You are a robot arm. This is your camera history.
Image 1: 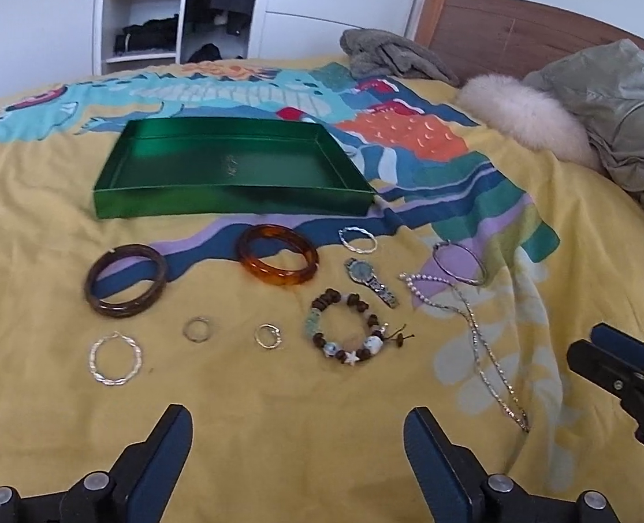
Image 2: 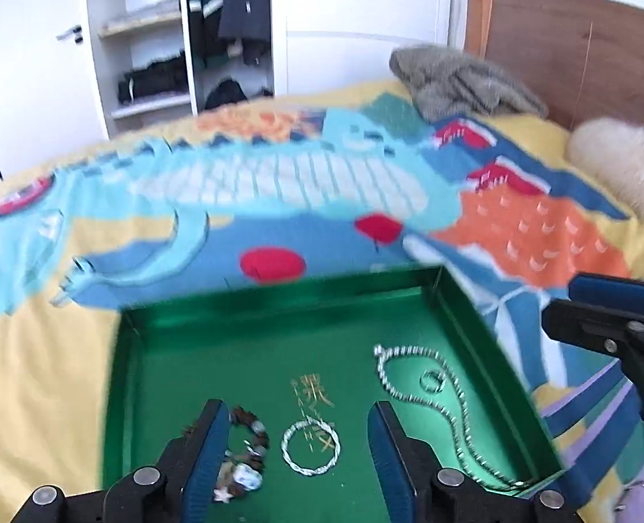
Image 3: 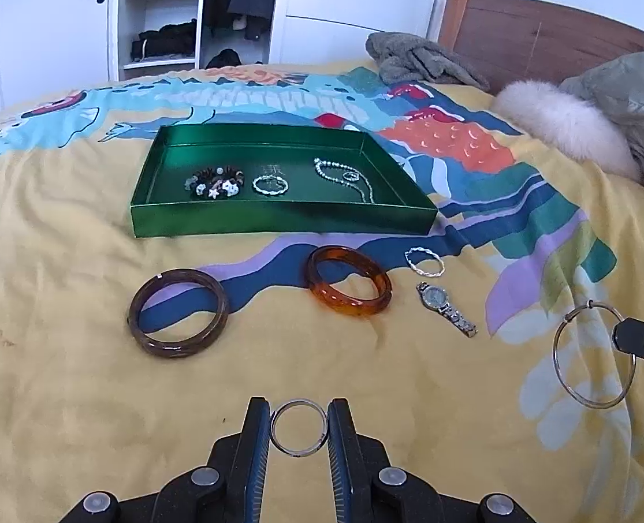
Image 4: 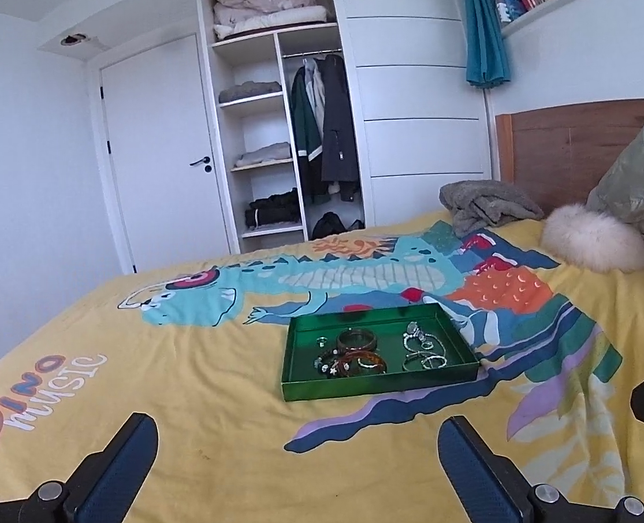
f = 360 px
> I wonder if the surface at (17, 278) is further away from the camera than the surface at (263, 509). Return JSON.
{"answer": true}
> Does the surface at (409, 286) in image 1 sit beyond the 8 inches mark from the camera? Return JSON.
{"answer": true}
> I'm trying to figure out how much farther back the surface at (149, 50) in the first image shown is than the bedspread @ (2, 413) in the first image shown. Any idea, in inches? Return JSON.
{"answer_in": 49.0}
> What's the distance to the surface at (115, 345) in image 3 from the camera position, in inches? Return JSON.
{"answer_in": 8.2}
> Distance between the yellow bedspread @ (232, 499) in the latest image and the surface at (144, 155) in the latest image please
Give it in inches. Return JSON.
{"answer_in": 100.8}
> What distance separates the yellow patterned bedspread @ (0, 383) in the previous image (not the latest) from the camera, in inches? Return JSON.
{"answer_in": 6.2}
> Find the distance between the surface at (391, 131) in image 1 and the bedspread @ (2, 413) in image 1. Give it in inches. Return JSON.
{"answer_in": 26.8}
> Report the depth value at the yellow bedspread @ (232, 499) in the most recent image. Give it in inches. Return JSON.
{"answer_in": 12.8}
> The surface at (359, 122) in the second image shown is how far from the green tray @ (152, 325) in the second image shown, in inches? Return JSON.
{"answer_in": 26.5}
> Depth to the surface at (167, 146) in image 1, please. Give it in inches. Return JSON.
{"answer_in": 18.1}
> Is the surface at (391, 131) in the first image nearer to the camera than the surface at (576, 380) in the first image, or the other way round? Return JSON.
{"answer": "surface at (576, 380) in the first image"}
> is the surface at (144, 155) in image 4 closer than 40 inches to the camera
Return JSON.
{"answer": false}
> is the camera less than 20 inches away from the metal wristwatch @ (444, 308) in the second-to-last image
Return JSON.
{"answer": true}
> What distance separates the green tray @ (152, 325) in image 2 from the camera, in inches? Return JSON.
{"answer_in": 11.2}
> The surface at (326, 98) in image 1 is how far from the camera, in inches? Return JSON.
{"answer_in": 32.0}
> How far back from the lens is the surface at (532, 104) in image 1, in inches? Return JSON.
{"answer_in": 20.4}
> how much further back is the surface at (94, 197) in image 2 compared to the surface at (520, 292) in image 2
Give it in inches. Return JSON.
{"answer_in": 7.2}
